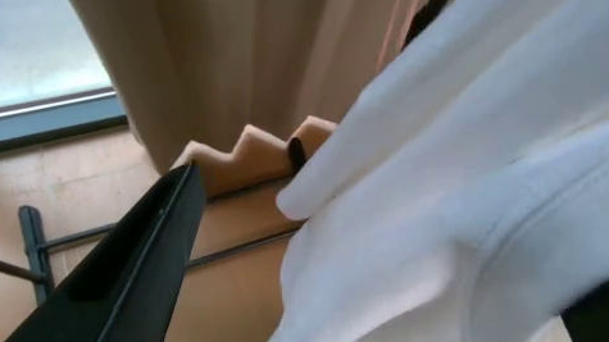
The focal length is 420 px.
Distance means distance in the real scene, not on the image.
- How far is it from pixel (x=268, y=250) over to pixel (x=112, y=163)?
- 51.3 centimeters
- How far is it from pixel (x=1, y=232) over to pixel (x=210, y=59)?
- 76.2 centimeters
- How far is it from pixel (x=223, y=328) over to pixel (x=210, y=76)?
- 67.5 centimeters
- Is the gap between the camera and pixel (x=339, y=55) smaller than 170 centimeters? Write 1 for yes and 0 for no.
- 1
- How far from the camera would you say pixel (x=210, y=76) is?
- 89.5 centimeters
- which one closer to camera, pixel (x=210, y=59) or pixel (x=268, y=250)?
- Pixel (x=210, y=59)
